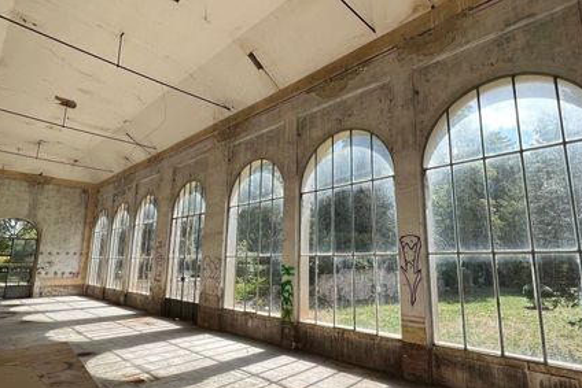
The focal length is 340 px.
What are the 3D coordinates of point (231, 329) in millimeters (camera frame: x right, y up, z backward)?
(-1340, -3074, -7492)

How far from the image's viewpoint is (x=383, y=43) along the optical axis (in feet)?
18.7

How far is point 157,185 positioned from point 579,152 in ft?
36.8

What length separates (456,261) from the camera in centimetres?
450

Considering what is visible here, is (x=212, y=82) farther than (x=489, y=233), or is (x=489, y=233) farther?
(x=212, y=82)

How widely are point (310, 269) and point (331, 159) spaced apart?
2.14 metres

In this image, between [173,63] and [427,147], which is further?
[173,63]

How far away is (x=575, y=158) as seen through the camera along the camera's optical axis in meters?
3.79

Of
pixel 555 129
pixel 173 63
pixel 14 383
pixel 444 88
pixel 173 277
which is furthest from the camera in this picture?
pixel 173 277

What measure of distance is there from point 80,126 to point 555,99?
12.0 metres

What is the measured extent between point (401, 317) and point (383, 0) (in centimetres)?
477

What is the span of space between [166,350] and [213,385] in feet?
6.95

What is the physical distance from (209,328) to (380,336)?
4604 mm

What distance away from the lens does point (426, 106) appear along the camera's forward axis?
16.5ft

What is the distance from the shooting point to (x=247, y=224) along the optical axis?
8.11 m

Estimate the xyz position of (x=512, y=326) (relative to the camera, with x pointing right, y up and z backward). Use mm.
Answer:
(2579, -1549, -3813)

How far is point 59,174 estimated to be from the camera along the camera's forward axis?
15272mm

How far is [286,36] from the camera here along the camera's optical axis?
6334mm

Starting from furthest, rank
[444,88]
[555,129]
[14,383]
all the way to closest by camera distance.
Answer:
[444,88]
[555,129]
[14,383]

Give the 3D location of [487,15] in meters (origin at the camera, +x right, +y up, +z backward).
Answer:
(2.66, 2.40, -4.60)

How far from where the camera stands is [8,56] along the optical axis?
7.49m

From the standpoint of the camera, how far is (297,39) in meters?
6.31

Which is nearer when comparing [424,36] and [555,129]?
[555,129]
